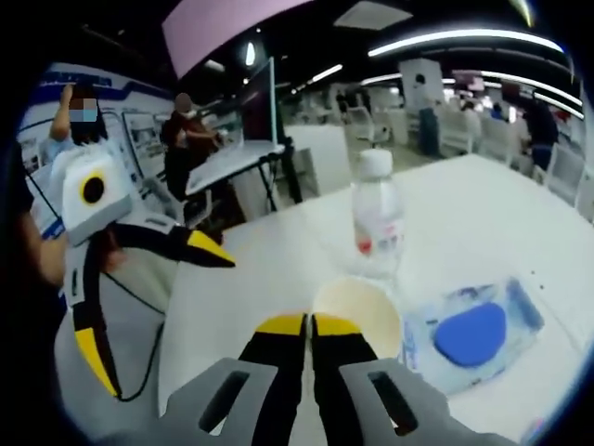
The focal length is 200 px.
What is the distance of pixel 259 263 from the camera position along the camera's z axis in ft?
1.127

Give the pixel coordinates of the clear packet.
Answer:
(473, 336)

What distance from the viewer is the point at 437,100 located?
2.154 m

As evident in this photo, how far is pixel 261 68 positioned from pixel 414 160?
10.177ft

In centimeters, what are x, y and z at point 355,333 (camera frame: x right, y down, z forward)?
(2.3, 4.9, 8.0)

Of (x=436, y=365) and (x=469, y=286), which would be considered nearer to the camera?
(x=436, y=365)

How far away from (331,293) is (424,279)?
0.188m

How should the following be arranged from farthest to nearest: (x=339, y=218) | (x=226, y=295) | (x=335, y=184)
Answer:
(x=335, y=184), (x=339, y=218), (x=226, y=295)

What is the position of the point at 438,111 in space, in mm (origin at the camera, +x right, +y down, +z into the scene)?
(1905, -1649, 1991)

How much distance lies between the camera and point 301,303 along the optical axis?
255 millimetres

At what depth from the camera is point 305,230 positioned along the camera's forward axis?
1.313 feet

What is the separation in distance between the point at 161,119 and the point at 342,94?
4277 millimetres

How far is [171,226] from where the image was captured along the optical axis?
153 millimetres

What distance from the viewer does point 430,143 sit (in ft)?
8.007

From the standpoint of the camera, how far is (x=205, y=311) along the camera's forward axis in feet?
0.876

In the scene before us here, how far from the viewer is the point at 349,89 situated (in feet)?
13.886

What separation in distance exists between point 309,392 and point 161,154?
3369mm
